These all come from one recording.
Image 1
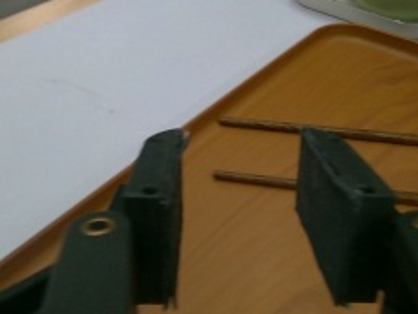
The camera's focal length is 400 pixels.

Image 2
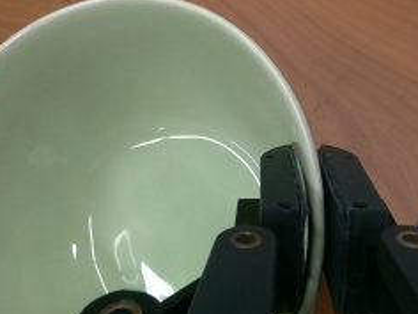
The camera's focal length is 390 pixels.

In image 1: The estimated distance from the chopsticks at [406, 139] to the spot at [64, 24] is 32.8 cm.
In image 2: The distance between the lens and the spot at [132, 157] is 15.0 cm.
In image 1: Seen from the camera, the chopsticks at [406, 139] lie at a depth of 25.2 cm.
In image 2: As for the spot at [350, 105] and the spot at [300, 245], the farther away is the spot at [350, 105].
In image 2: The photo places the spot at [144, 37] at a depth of 9.9 cm.
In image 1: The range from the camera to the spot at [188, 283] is 19.3 cm.
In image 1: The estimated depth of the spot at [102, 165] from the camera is 25.3 cm.
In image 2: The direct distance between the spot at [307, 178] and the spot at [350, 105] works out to 8.0 cm.
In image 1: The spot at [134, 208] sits 7.6 cm from the camera.
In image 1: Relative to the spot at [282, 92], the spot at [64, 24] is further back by 9.7 cm.
